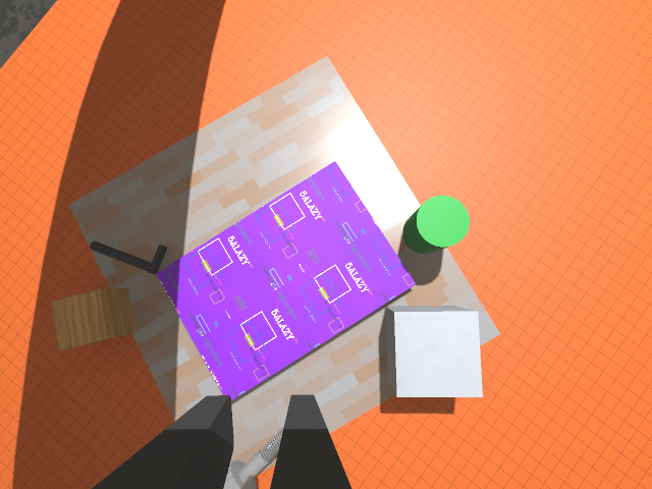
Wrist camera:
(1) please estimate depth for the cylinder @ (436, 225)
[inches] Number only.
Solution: 9.8
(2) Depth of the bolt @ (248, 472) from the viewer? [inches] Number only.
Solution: 11.0
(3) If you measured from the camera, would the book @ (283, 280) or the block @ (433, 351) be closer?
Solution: block
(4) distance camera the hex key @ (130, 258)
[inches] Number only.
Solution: 12.4
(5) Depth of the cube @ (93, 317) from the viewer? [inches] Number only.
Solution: 11.0
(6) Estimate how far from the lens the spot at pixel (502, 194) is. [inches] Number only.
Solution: 12.2
